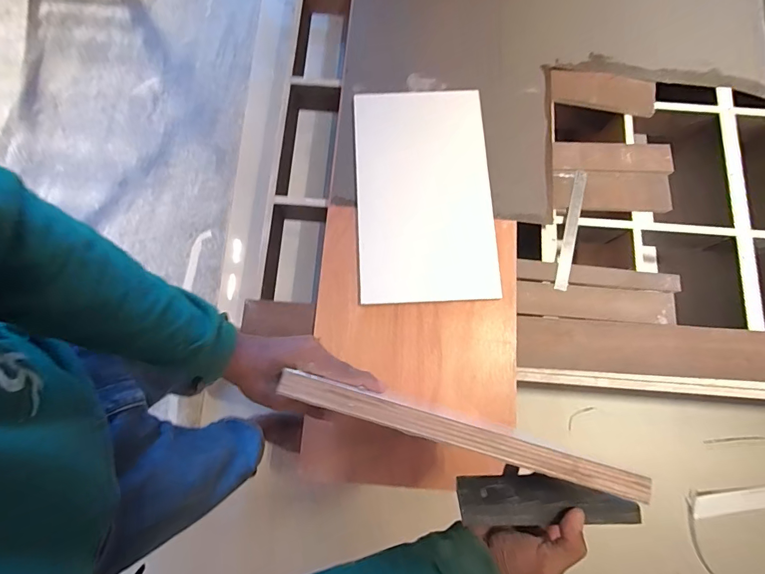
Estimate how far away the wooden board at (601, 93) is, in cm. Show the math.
Endpoints: (548, 83), (655, 99)
Physical span: about 29.1 cm
Span in pixels = sqrt((655 - 548)^2 + (99 - 83)^2) = 108 px
Focal length: about 390 px
Depth = focal length * physical span / span in pixels = 390 * 29.1 / 108 = 105.1 cm
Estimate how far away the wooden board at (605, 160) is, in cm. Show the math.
Endpoints: (552, 157), (672, 159)
Physical span: about 31.2 cm
Span in pixels = sqrt((672 - 552)^2 + (159 - 157)^2) = 120 px
Depth = focal length * physical span / span in pixels = 390 * 31.2 / 120 = 101.4 cm
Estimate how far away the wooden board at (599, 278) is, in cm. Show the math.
Endpoints: (517, 269), (680, 285)
Physical span: about 39.6 cm
Span in pixels = sqrt((680 - 517)^2 + (285 - 269)^2) = 164 px
Depth = focal length * physical span / span in pixels = 390 * 39.6 / 164 = 94.2 cm
